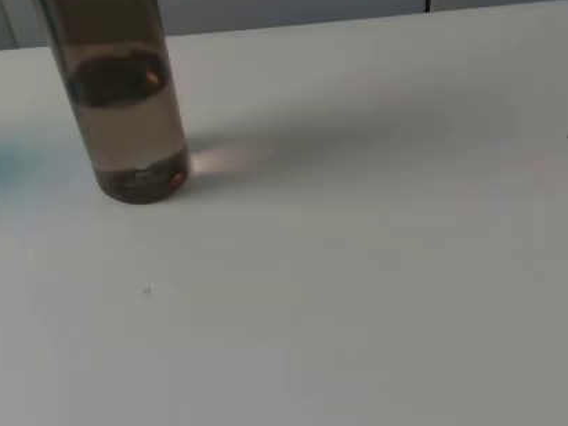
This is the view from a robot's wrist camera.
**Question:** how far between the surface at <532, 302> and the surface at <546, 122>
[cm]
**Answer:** Around 15.3 cm.

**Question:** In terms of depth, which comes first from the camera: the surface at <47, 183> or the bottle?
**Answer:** The bottle.

